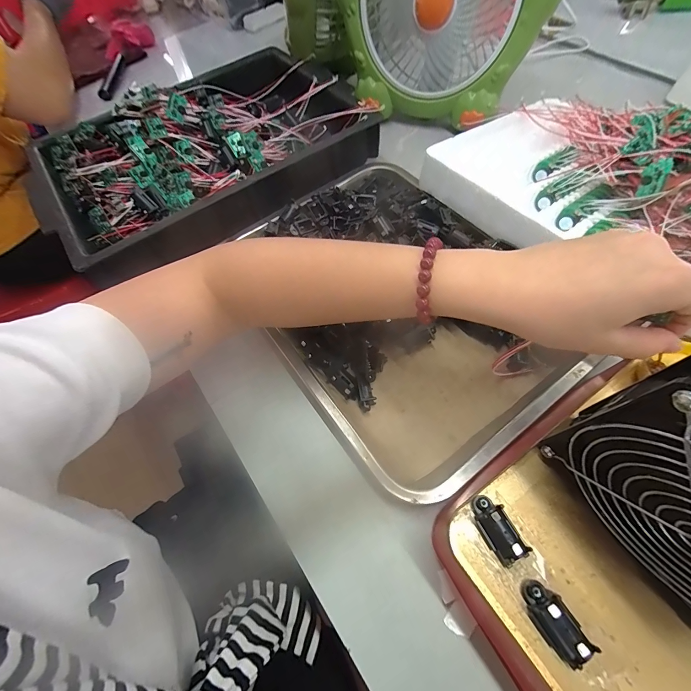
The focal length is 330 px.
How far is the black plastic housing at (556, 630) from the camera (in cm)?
17.1
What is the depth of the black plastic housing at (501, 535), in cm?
19.1
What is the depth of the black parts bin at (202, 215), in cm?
43.3
